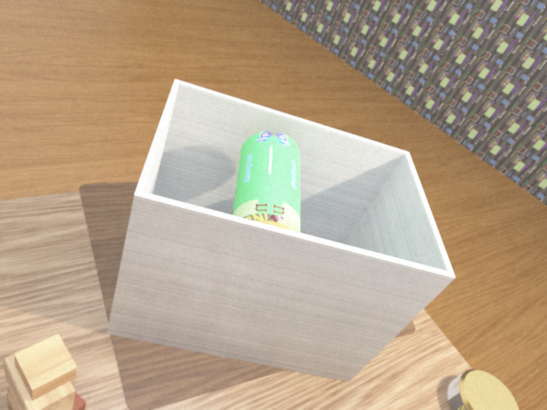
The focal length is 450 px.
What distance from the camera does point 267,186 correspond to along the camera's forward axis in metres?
0.453

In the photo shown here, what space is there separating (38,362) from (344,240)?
1.492 feet

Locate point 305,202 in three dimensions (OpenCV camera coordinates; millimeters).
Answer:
(44, -4, 628)

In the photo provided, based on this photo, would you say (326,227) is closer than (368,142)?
No

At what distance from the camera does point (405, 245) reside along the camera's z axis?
51.7cm

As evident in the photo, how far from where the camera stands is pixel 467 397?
0.574m

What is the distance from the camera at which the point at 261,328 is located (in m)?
0.491

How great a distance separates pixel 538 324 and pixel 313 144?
185.1 cm

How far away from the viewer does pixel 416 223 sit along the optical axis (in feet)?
1.664

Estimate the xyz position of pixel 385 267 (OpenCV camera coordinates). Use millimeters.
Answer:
(103, 58, 421)

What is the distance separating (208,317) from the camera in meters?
0.477

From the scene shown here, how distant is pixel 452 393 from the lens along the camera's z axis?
1.951 feet

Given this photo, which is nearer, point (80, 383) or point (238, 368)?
point (80, 383)

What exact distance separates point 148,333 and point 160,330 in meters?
0.015

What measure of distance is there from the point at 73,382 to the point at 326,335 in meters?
0.258

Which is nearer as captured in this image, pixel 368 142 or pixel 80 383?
pixel 80 383

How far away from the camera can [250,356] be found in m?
0.531
